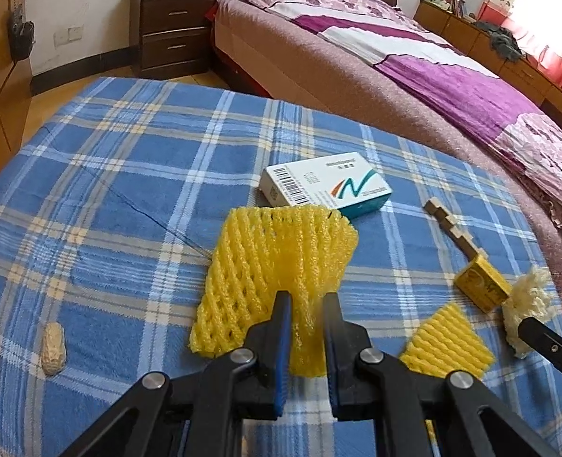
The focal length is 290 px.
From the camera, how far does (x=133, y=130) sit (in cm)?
22.2

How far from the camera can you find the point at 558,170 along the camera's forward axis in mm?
496

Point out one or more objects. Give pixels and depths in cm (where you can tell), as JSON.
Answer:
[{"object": "big yellow foam net", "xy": [274, 271]}, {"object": "white-teal box", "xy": [325, 189], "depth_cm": 19.4}]

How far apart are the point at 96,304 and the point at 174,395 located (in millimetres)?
99

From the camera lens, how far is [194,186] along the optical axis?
0.650 feet

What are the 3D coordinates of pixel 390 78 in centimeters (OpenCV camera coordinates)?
(31.5, -44.5, 73.6)

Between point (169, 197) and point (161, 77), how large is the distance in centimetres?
150.2

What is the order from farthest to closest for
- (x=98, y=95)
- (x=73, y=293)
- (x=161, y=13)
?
(x=161, y=13)
(x=98, y=95)
(x=73, y=293)

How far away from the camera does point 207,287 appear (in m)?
0.133

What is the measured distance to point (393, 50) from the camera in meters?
0.834

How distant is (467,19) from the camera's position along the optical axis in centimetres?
204.4

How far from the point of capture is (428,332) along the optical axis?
15.1 cm

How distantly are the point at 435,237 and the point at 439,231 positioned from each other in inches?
0.41

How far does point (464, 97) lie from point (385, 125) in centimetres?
25.5

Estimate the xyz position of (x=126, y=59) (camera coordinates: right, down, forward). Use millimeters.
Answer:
(-967, -1007, 1364)

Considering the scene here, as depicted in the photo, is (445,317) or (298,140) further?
(298,140)

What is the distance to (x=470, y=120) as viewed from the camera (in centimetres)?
61.3

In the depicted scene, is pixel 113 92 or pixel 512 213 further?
pixel 512 213
